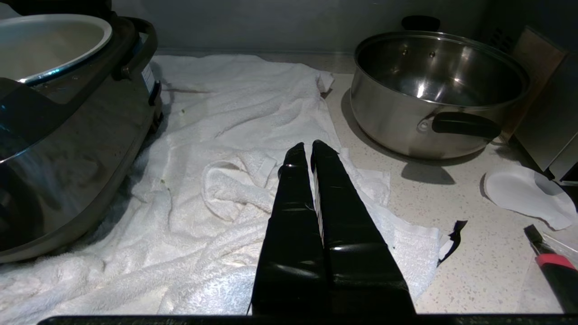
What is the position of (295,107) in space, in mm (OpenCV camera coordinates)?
(11, -106, 516)

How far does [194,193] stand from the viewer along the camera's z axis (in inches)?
14.91

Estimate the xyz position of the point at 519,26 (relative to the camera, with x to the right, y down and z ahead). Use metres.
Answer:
(0.372, -0.226, 0.458)

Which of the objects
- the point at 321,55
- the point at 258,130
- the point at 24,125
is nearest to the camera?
the point at 24,125

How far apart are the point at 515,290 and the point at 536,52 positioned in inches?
13.60

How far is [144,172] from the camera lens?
0.404 m

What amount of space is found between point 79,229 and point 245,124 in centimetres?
27.0

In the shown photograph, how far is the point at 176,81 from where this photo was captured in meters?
0.574

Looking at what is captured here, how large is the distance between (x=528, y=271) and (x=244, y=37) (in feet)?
2.050

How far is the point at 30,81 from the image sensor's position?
0.271 m

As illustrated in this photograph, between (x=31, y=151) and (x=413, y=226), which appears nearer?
(x=31, y=151)

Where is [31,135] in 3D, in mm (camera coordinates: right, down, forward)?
(-210, -26, 234)

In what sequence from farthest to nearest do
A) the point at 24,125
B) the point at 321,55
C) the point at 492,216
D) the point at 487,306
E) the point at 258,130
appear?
1. the point at 321,55
2. the point at 258,130
3. the point at 492,216
4. the point at 487,306
5. the point at 24,125

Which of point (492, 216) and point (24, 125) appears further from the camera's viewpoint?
point (492, 216)

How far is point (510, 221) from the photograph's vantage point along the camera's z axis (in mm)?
374

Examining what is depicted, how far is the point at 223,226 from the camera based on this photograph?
34.3 centimetres

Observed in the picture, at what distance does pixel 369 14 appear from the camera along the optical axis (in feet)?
1.875

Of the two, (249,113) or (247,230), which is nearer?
(247,230)

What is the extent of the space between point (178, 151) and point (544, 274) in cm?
49.1

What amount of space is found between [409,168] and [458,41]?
10.18 inches

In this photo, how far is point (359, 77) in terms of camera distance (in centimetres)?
42.9

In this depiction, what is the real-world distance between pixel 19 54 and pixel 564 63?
29.96 inches

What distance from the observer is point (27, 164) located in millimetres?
237
